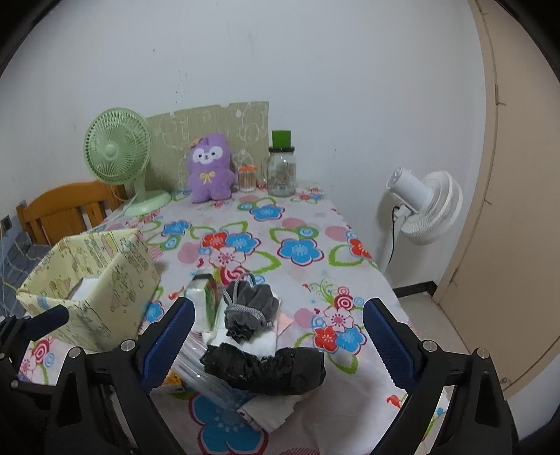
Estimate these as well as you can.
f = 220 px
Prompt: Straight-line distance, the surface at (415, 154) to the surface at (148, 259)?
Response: The distance is about 93.8 cm.

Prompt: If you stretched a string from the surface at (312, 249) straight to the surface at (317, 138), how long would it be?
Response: Approximately 45.7 cm.

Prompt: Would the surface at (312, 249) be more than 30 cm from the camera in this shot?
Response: yes

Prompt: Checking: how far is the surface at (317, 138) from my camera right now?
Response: It's roughly 66.2 cm from the lens.

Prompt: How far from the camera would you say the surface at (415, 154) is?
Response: Estimated at 69.8 cm.

